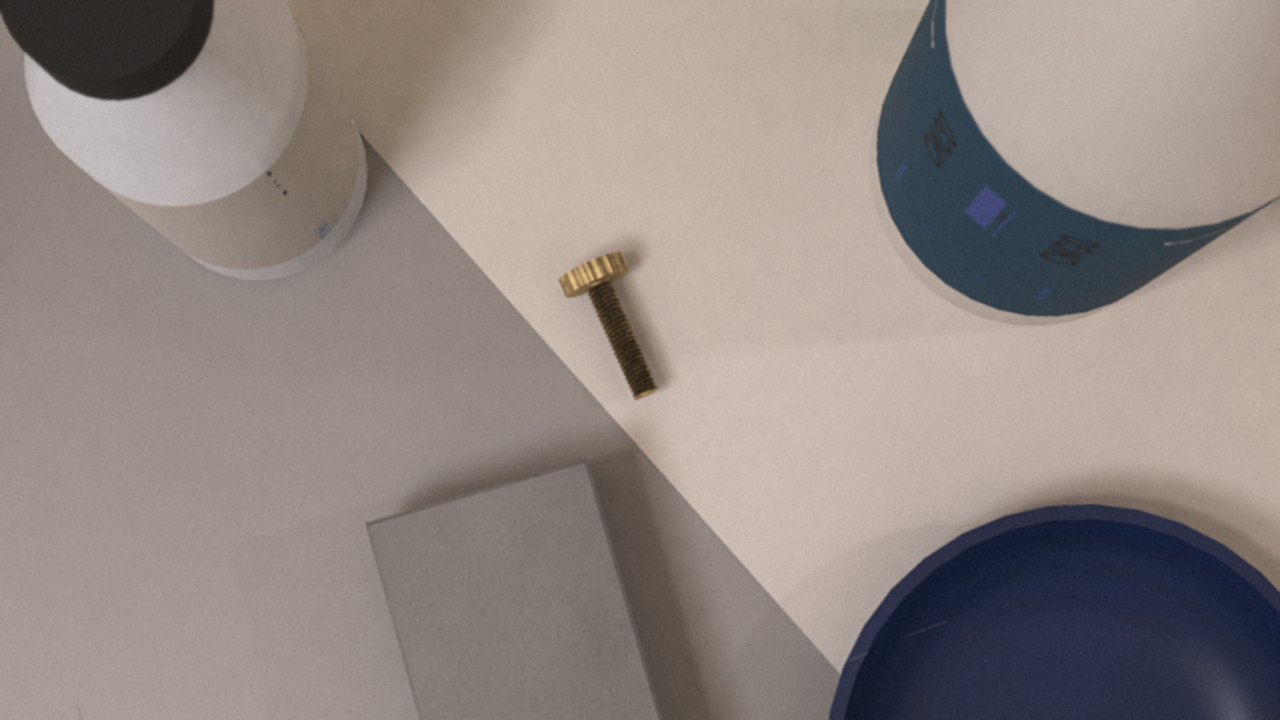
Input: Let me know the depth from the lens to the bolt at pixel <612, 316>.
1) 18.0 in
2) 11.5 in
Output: 1
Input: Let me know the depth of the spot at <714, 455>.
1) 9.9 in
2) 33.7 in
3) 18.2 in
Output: 3
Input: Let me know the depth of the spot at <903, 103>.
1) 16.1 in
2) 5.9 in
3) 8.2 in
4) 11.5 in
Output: 1
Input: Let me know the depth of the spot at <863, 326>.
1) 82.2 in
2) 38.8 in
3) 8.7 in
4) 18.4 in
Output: 4
